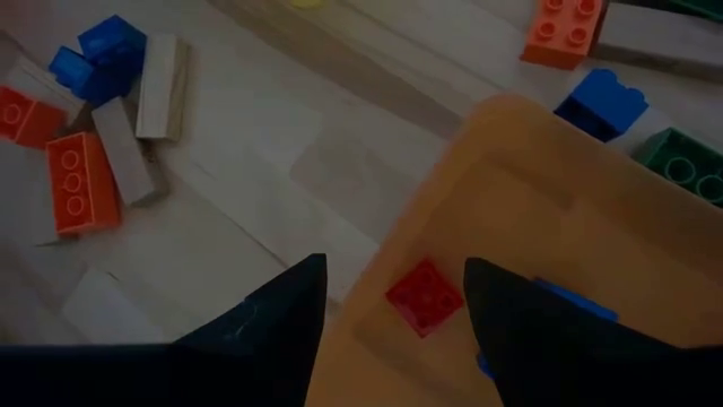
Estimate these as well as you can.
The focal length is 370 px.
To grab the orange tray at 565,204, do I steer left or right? right
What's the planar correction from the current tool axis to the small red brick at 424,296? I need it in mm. right: 21 mm and down: 62 mm
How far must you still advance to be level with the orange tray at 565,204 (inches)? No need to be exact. 4 in
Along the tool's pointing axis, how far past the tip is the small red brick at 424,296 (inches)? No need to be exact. 3 in
